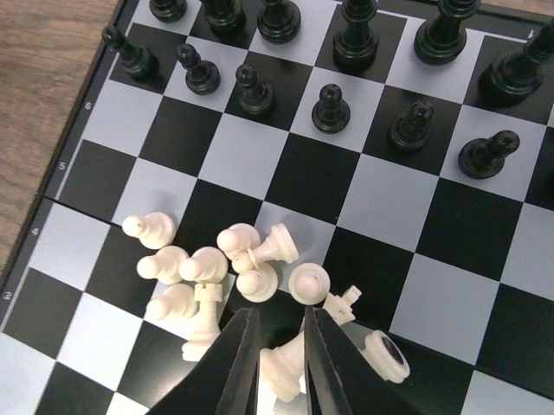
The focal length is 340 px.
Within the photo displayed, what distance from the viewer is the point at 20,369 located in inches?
5.86

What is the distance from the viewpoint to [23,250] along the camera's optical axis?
158mm

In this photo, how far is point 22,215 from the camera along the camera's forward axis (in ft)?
0.588

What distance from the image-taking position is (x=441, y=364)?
0.123 metres

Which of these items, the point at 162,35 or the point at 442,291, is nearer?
the point at 442,291

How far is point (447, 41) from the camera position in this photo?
0.130 metres

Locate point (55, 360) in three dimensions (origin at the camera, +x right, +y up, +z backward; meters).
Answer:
(-0.096, -0.067, -0.147)

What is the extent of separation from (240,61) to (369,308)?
12.0 centimetres

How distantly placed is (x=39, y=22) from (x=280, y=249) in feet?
0.660

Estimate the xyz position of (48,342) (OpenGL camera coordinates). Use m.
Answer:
(-0.101, -0.060, -0.148)

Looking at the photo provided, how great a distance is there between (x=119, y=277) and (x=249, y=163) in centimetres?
7.6

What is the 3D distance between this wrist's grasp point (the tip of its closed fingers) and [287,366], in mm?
30

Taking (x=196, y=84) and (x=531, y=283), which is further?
(x=196, y=84)

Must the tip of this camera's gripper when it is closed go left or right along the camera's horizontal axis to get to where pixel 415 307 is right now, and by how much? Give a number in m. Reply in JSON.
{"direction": "right", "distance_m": 0.051}

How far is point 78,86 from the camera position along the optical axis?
18.6 centimetres

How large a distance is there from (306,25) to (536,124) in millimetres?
103

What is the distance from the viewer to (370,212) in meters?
0.134

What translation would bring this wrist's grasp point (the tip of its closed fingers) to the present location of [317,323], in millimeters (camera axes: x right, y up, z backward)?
(9, 6, 14)

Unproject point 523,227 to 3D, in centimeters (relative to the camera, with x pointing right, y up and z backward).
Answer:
(9.3, -0.8, -12.5)

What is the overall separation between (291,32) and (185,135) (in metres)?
0.065

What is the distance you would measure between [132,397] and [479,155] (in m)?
0.166

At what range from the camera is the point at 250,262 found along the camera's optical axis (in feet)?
0.411

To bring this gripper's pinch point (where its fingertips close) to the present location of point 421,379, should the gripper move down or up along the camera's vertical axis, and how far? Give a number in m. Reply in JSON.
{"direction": "down", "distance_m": 0.029}

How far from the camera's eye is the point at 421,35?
13.6cm

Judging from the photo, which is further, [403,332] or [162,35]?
[162,35]
